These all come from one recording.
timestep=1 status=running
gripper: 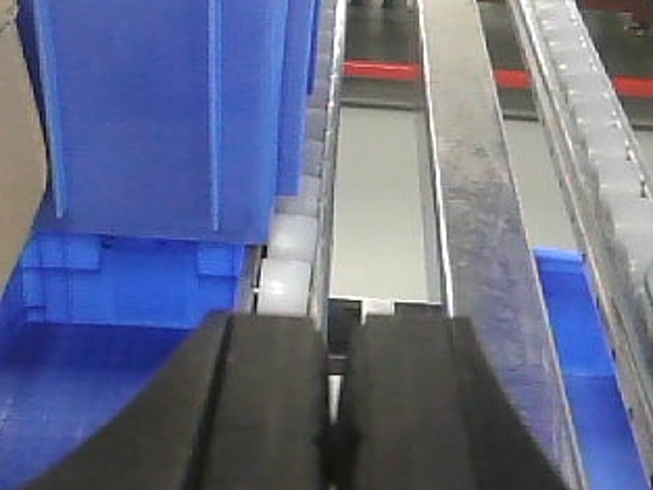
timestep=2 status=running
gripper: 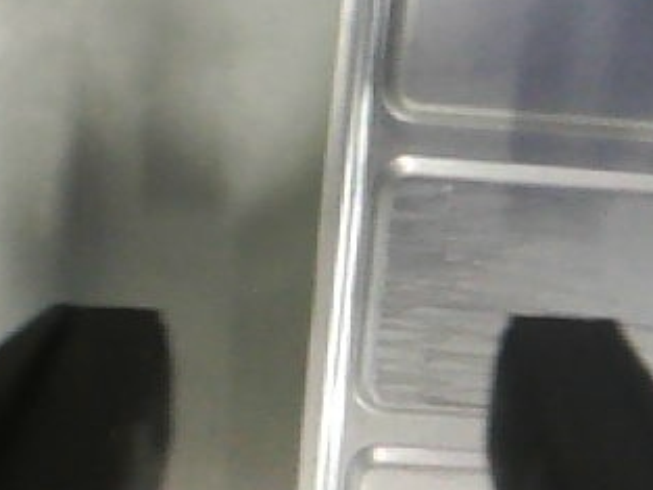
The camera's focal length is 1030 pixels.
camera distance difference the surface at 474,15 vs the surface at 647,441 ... 0.05 meters.
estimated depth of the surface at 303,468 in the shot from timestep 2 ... 0.16 meters.
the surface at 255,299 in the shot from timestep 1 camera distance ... 0.41 meters.
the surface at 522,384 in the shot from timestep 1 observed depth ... 0.38 meters.
